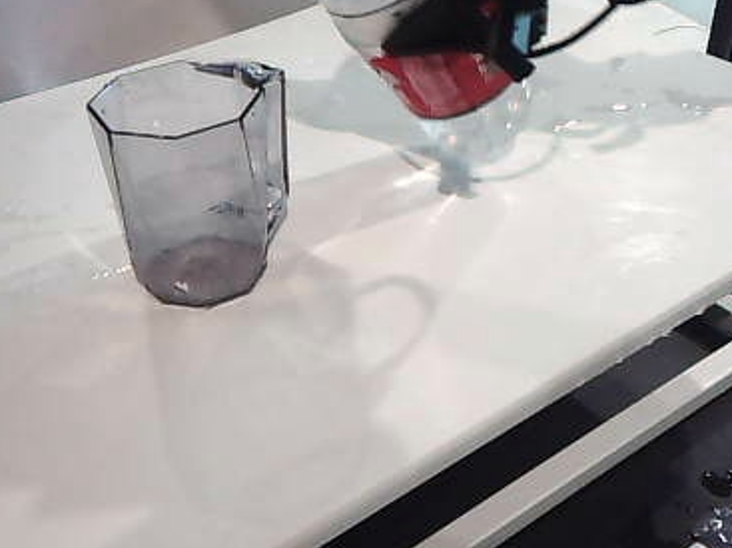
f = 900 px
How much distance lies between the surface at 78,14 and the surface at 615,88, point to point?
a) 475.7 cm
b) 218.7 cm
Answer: b)
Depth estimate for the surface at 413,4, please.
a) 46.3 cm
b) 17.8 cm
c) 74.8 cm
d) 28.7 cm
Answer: a)
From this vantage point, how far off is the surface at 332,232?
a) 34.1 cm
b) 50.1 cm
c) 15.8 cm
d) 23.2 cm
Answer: b)
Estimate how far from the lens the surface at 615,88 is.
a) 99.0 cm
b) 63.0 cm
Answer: b)
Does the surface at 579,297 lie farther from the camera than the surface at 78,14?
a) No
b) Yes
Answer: a)
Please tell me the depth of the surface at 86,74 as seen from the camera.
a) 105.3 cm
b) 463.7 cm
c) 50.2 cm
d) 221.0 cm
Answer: d)
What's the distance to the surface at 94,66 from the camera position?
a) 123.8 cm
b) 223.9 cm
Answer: b)
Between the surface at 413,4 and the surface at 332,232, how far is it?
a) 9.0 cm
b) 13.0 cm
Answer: b)
